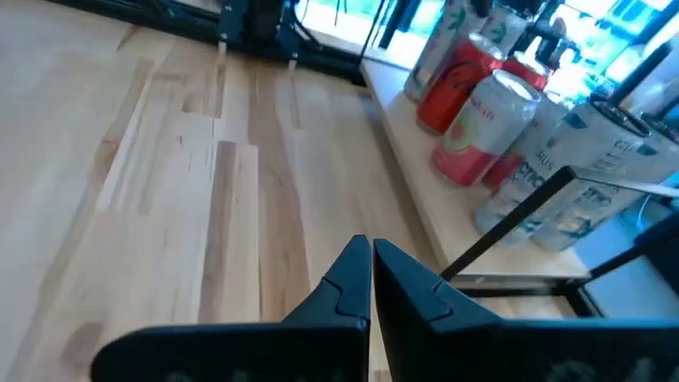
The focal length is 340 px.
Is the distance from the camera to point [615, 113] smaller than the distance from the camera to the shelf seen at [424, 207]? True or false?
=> True.
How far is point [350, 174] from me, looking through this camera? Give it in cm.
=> 42.7
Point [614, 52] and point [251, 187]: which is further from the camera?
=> point [614, 52]
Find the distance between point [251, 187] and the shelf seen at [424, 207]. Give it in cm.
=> 18.0
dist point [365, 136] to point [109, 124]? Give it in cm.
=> 30.8
